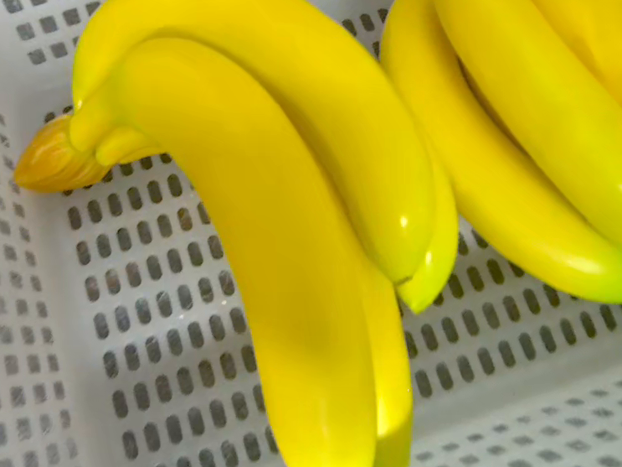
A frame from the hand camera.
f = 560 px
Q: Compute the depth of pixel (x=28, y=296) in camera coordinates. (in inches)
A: Around 7.9 in.
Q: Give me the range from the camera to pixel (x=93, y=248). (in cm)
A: Around 23.3 cm.
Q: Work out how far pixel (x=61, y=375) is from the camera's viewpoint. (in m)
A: Around 0.209 m.
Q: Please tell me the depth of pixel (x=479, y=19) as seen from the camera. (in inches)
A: Around 7.8 in.
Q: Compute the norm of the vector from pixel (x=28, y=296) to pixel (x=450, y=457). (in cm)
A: Around 16.7 cm.
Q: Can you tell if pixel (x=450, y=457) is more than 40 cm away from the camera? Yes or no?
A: No.
